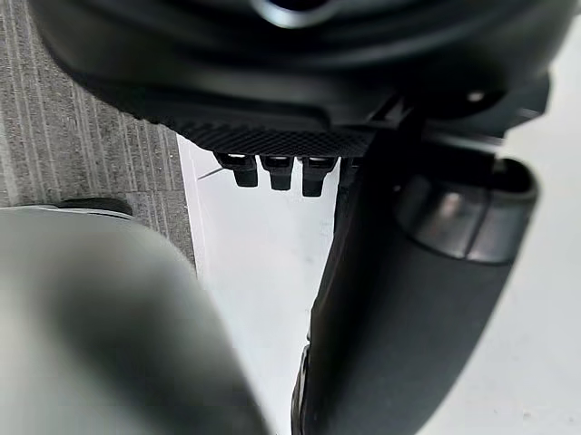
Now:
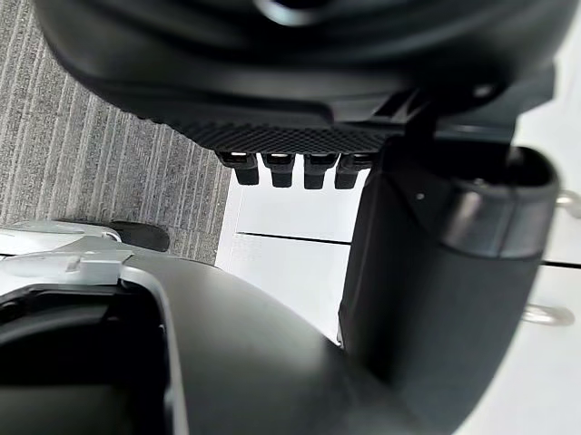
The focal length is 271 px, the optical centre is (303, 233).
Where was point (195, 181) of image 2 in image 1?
[137, 137]
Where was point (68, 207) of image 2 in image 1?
[10, 196]
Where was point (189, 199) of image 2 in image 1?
[137, 158]
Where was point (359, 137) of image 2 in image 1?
on the gripper
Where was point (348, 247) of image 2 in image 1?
hidden
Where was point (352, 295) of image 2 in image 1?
on the gripper
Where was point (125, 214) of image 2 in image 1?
[73, 189]
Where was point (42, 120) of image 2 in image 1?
out of view
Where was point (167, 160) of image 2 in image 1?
[96, 120]
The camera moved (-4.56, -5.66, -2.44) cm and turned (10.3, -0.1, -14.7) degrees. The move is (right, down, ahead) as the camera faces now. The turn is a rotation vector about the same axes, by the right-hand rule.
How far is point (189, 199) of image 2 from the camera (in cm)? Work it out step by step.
In image 1: (137, 158)
Lens distortion: small
With the camera's turn undone = (137, 158) rotated by (-10.3, 0.1, 14.7) degrees = (162, 171)
Shift in y = 171 - 199 = -28 px
Pixels from centre = 171 - 233 = -62 px
Depth = (focal length * move down - pixels from centre * move ahead) / shift = (271 * (-5.66) - (-62) * (-2.44)) / (-28) = (-1533.86 - 151.28) / (-28) = -1685.14 / (-28) = 60.2 cm
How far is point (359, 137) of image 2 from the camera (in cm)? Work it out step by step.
In image 1: it moves with the camera, so can't triangulate
Depth ~ 7.4 cm
